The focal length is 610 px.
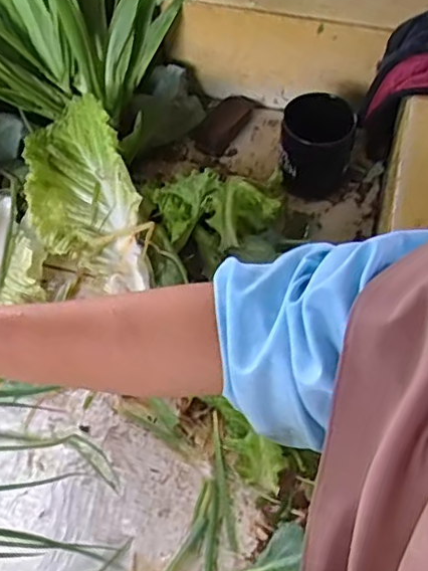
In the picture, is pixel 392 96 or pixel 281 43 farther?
pixel 281 43

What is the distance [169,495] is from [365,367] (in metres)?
0.298

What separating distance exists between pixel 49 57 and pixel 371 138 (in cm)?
38.4

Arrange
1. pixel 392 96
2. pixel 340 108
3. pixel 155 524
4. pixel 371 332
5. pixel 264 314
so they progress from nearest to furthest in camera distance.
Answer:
pixel 371 332 → pixel 264 314 → pixel 155 524 → pixel 392 96 → pixel 340 108

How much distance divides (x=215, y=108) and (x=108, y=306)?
0.460 meters

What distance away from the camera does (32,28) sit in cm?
68.2

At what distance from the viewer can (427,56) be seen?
61.0cm

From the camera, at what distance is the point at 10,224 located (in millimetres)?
675

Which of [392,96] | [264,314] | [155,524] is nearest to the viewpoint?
[264,314]

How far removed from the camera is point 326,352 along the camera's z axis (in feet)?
1.096

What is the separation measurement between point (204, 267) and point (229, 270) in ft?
0.846

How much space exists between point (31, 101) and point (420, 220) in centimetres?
45.2

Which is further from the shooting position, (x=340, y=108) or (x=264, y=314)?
(x=340, y=108)

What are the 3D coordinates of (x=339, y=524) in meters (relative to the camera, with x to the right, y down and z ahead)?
(0.067, 0.128, 0.334)

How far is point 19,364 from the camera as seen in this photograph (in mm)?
396

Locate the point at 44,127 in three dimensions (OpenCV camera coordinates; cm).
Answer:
(-19.8, -18.5, 71.0)

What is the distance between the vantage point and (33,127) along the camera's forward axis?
2.314 ft

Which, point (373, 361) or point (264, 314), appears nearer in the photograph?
point (373, 361)

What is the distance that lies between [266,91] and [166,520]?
0.521 m

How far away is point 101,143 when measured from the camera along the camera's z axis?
2.187 ft

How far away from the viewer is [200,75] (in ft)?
2.560

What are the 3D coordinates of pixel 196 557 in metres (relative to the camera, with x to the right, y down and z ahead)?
(-0.015, 0.227, 0.517)

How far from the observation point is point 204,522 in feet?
1.731
